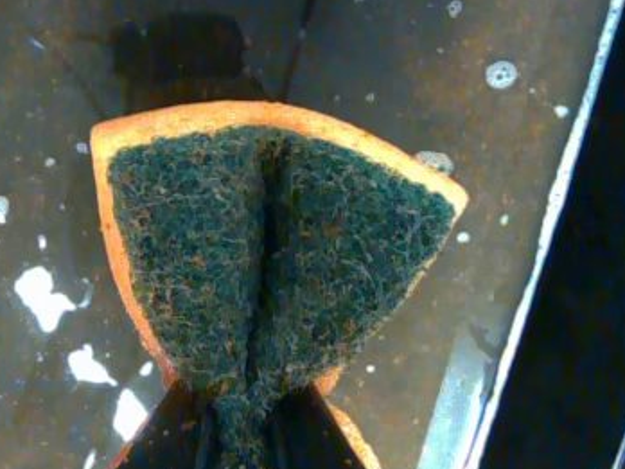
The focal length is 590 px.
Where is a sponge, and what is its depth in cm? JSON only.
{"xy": [277, 220], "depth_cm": 8.5}
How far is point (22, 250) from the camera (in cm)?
14.5
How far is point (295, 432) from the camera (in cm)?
6.6
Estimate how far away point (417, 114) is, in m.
0.149
